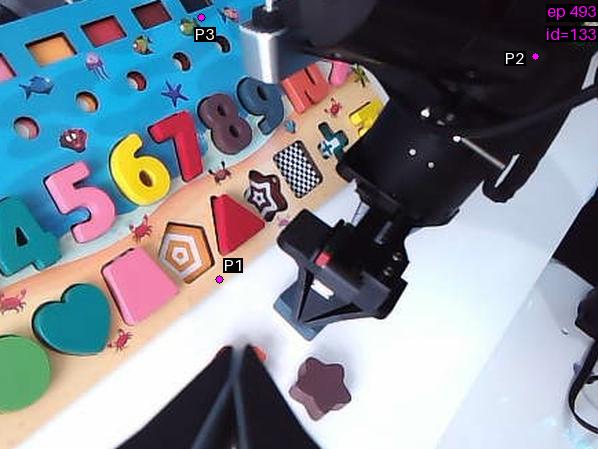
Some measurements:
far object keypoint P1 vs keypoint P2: keypoint P1
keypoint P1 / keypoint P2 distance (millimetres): 220
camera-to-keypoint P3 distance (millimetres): 439
